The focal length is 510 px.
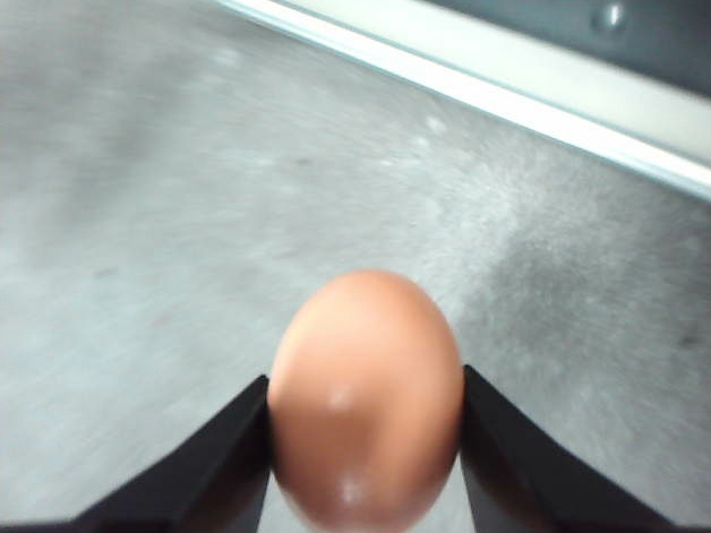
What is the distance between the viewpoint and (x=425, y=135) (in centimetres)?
25.4

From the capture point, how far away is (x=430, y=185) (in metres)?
0.249

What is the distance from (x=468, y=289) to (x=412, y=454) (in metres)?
0.146

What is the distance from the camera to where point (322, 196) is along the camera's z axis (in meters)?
0.260

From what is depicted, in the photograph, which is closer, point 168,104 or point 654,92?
point 654,92

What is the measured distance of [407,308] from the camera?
11.0 centimetres

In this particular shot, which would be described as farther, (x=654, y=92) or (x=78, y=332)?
(x=78, y=332)

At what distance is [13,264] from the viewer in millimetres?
290

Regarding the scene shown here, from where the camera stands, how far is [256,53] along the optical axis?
0.285m

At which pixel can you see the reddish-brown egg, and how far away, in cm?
(367,395), 9.8 cm

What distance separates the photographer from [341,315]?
108 millimetres

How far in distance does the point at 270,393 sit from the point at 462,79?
6.61 inches

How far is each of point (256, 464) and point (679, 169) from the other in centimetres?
18.8

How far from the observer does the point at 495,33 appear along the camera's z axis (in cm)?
18.7

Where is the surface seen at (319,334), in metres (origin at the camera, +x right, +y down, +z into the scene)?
(-0.007, 0.014, 0.107)

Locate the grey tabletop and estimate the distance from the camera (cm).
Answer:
(162, 198), 27.9 cm

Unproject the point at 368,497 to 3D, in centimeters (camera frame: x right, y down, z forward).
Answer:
(0.2, 4.3, 9.6)

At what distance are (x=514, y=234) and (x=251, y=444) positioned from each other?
6.83 inches

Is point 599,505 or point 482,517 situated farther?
point 482,517
